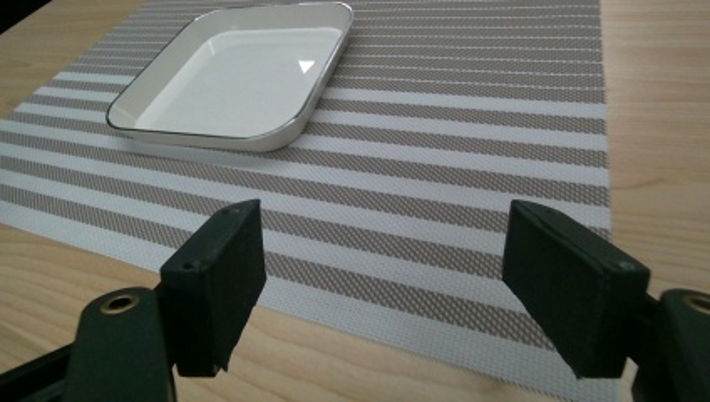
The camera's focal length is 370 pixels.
Prompt: Is distance camera to pixel x=479, y=186 smaller than 10 cm?
A: Yes
B: No
Response: B

Prompt: How much farther from the viewer is pixel x=364, y=46 than pixel x=394, y=257?
A: 19.9 cm
B: 10.6 cm
Response: B

Prompt: Check whether the distance from the camera to pixel x=697, y=257 exceeds 30 cm.
A: No
B: Yes
Response: A

